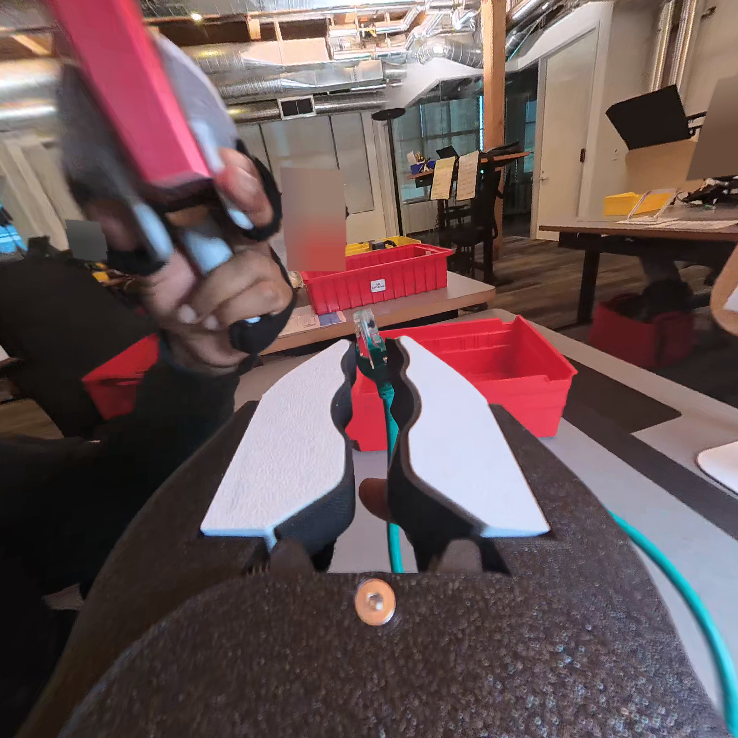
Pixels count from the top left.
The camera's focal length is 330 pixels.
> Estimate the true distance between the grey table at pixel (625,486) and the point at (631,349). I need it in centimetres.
approximately 186.6 centimetres
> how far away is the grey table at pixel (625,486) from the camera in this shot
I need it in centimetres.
approximately 35.9 centimetres
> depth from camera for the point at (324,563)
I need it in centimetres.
approximately 33.5 centimetres
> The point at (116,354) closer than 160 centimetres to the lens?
yes
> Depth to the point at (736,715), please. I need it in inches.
approximately 8.0 inches
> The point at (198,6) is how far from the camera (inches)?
approximately 104.9 inches
